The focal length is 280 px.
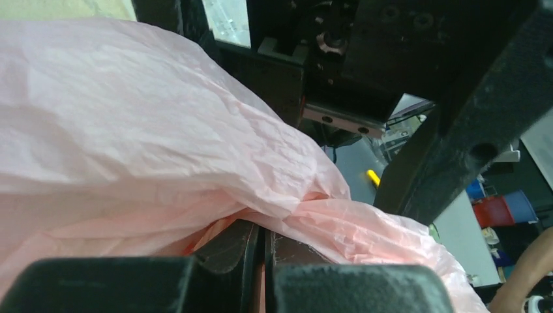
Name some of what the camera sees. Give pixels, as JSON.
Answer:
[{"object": "film", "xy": [163, 144]}]

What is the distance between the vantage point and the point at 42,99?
79mm

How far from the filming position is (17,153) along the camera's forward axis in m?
0.080

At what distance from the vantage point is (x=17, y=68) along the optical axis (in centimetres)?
7.9

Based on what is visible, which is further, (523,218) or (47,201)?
(523,218)

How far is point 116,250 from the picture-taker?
9.9 centimetres

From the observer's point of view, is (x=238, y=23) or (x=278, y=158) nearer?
(x=278, y=158)

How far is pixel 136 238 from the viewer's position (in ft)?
0.330

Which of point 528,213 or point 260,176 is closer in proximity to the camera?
point 260,176

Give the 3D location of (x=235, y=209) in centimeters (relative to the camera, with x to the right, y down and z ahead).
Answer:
(-1.7, 1.8, 10.2)

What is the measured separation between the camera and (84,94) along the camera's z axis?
0.084 meters

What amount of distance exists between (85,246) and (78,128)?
44mm

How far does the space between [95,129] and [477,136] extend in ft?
0.372

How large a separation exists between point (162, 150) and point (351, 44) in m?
0.076

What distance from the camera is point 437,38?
8.9cm

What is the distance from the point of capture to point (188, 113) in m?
0.093

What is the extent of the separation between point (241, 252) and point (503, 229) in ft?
9.500

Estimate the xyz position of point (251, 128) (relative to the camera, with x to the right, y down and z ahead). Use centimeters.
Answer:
(-1.0, -1.0, 9.6)
